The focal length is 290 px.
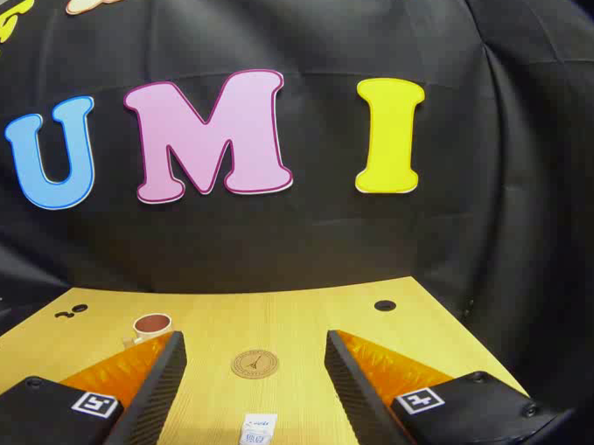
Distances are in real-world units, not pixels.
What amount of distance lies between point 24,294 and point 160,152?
0.668 metres

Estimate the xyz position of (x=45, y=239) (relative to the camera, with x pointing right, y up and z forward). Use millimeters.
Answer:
(-657, -62, 524)

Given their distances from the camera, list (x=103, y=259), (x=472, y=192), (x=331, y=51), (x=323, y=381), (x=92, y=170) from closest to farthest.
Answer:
(x=323, y=381) < (x=331, y=51) < (x=92, y=170) < (x=103, y=259) < (x=472, y=192)

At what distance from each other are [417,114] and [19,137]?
925 millimetres

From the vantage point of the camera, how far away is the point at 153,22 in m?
0.356

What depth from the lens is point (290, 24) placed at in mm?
405

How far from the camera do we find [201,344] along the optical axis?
0.471 meters

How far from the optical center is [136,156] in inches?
19.59

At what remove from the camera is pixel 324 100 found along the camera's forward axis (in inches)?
20.10

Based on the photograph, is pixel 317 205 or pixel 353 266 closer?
pixel 317 205

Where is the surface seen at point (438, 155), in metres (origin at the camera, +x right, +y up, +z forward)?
(0.344, 0.174, 0.596)

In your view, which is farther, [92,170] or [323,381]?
[92,170]

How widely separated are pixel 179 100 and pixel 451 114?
587mm

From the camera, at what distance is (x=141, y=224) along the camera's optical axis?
568 mm

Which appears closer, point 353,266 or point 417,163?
point 417,163

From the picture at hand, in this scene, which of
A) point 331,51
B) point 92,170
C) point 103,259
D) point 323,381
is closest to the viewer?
point 323,381

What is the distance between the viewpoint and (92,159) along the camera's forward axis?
0.477 m

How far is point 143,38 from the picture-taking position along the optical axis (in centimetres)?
37.1

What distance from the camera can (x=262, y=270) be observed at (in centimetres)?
67.2

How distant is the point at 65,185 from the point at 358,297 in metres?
0.768

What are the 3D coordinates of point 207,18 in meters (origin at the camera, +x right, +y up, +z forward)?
(-0.146, 0.435, 0.378)

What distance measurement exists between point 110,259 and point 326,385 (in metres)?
0.597

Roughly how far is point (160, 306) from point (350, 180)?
0.558 meters
